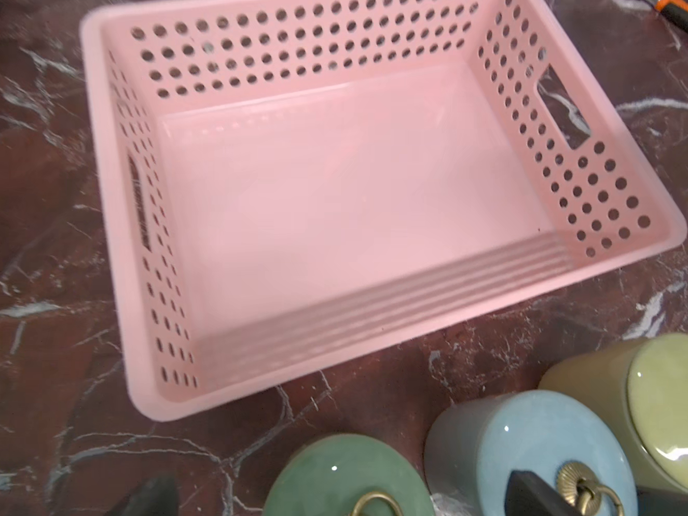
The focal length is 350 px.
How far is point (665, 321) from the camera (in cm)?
29.8
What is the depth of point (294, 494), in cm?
14.9
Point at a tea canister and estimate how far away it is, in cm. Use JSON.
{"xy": [346, 482], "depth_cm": 15.2}
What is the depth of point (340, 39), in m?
0.296
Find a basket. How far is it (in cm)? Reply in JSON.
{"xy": [349, 185], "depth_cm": 30.3}
